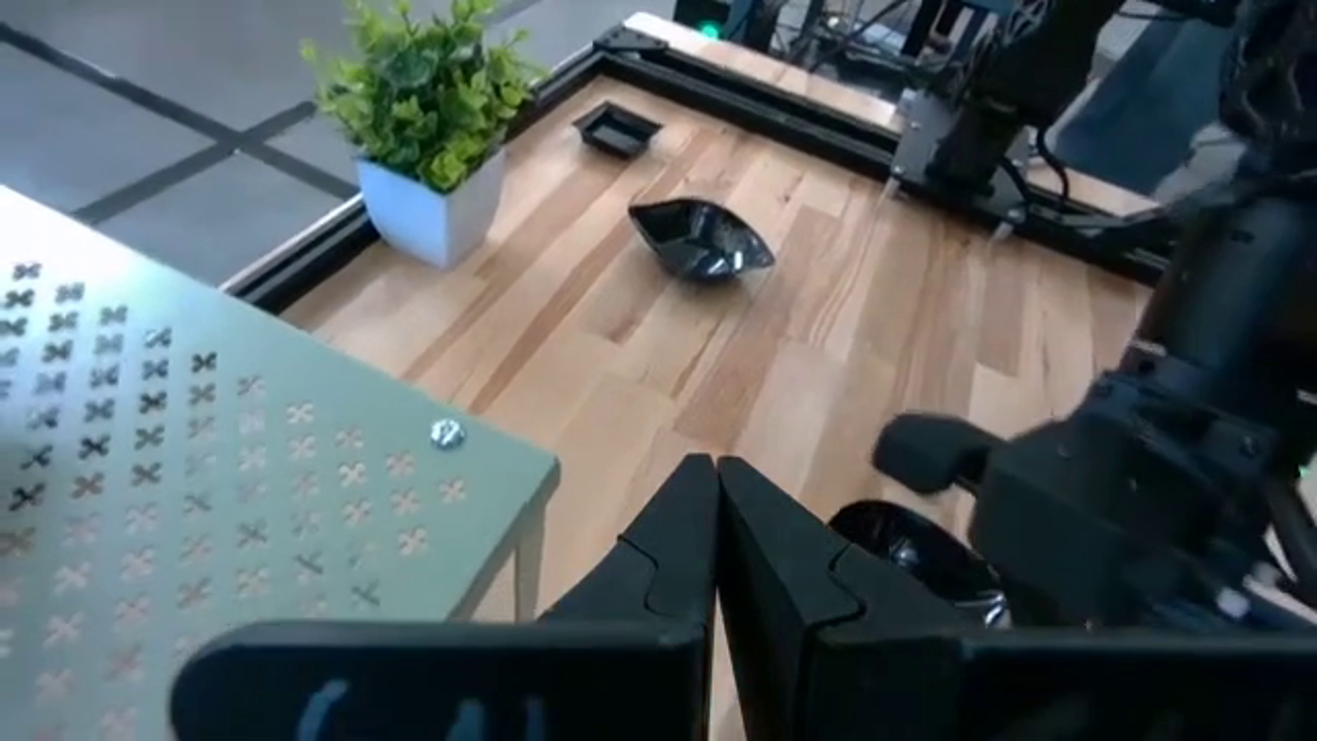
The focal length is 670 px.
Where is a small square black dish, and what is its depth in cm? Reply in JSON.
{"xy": [614, 130], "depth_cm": 59.2}
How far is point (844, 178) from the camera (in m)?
0.625
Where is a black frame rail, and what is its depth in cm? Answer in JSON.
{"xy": [1118, 243], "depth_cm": 58.7}
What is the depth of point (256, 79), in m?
2.163
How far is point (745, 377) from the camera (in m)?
0.429
